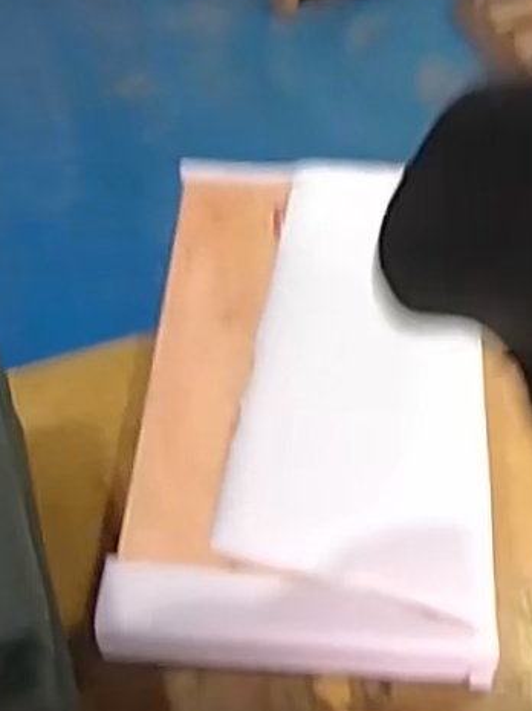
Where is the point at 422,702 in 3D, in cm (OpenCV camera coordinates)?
(17.9, 39.7, 109.0)

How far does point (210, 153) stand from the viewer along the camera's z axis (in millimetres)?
2648

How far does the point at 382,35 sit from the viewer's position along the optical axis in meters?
2.770

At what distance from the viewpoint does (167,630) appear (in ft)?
3.548

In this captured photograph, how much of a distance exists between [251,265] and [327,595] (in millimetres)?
501

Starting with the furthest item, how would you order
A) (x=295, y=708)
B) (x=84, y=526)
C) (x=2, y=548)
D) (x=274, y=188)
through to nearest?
(x=274, y=188) > (x=84, y=526) > (x=295, y=708) > (x=2, y=548)

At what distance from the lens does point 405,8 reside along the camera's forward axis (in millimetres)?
2791

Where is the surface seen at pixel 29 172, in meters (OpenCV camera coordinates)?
(-0.594, -0.458, 2.538)

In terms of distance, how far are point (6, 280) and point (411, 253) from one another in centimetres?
160.4

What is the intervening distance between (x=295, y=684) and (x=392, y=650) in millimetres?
117

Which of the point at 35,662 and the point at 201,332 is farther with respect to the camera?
the point at 201,332

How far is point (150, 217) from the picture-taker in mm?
2508

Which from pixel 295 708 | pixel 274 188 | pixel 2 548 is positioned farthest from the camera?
pixel 274 188

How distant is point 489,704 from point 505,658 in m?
0.058

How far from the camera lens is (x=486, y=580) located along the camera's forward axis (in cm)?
108.5

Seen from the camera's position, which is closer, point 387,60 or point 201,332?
point 201,332

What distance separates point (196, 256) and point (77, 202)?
1206 mm

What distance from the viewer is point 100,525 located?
48.60 inches

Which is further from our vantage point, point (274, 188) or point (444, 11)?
point (444, 11)

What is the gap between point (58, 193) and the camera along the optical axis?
2.510 meters

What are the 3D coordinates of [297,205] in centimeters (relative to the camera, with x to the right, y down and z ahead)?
(4.7, -21.8, 145.9)

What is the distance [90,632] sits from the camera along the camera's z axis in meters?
1.062

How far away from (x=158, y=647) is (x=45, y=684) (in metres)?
0.178
